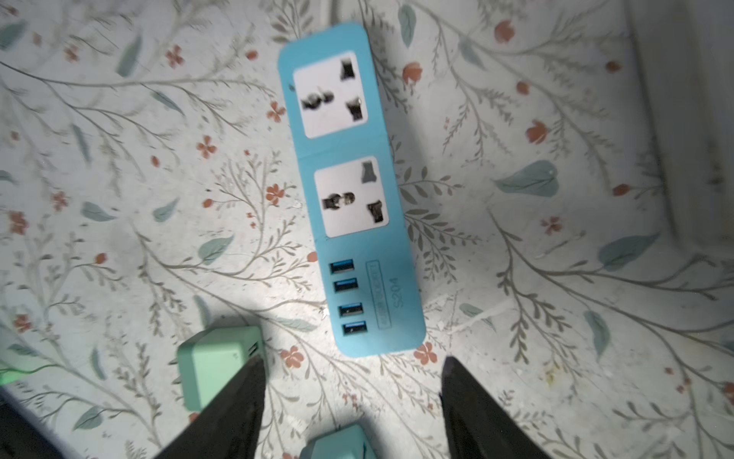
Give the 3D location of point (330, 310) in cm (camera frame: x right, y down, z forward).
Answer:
(-1.3, 4.3, 13.8)

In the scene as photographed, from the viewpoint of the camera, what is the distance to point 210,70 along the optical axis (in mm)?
174

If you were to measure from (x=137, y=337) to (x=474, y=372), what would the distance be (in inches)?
9.51

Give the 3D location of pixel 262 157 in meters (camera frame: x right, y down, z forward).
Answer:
(-0.061, -0.041, 0.172)

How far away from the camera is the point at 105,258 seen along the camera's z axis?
0.644 ft

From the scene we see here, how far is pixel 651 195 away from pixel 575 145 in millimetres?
46

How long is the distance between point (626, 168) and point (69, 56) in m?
0.37

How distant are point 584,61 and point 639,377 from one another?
16.5 centimetres

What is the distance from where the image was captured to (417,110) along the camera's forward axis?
0.506 feet

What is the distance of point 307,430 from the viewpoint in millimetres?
177

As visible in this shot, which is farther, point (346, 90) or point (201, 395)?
point (201, 395)

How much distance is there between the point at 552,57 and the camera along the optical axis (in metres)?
0.14

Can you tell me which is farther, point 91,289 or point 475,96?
point 91,289

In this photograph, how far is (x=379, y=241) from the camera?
0.13 m

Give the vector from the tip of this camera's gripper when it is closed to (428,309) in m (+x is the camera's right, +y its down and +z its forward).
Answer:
(0.047, 0.000, 0.065)

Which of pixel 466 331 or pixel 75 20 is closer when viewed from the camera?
pixel 466 331

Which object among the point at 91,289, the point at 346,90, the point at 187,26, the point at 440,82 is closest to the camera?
the point at 346,90

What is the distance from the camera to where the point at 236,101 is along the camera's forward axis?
17.2cm

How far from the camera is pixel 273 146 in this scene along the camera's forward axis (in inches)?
6.69

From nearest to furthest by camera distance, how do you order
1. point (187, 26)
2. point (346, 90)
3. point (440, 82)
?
point (346, 90)
point (440, 82)
point (187, 26)

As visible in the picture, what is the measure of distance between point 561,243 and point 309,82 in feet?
0.53

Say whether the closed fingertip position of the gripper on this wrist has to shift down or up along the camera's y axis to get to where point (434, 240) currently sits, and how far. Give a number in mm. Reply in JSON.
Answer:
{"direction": "up", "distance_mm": 41}

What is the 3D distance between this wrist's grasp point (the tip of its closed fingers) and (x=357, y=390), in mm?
92

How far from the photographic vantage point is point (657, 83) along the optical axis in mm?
128

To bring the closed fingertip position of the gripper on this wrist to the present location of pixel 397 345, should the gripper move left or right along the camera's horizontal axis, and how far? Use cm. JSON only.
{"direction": "right", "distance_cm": 2.4}

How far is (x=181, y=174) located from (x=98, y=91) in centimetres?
8.9

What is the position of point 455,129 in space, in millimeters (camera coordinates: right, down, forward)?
(60, -52, 151)
